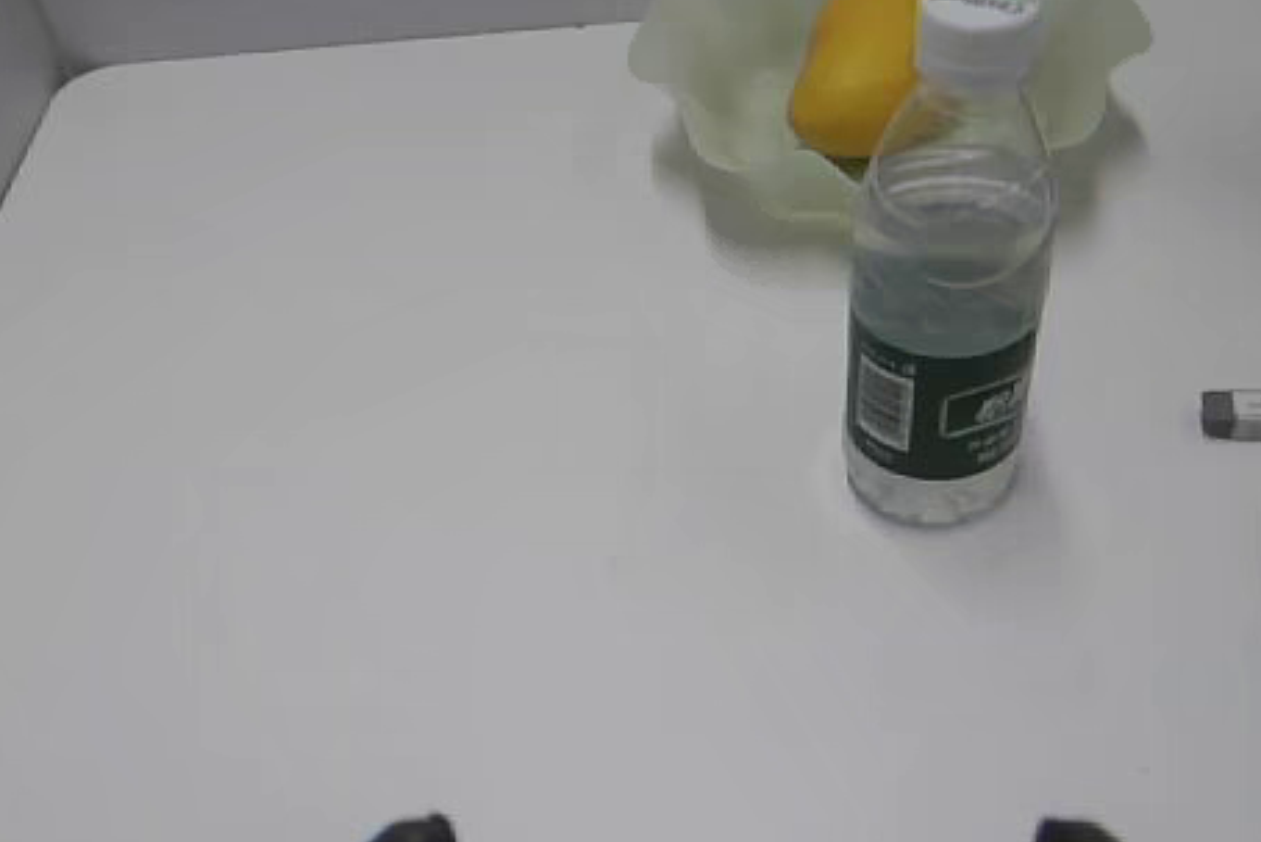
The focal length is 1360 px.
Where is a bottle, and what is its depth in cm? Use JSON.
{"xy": [956, 212], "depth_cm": 36.7}
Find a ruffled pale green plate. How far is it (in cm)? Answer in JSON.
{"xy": [720, 37], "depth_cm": 61.1}
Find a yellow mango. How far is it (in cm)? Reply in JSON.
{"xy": [856, 73], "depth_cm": 55.5}
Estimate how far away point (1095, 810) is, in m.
0.38
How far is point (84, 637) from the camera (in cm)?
44.7
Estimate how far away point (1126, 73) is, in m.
0.63
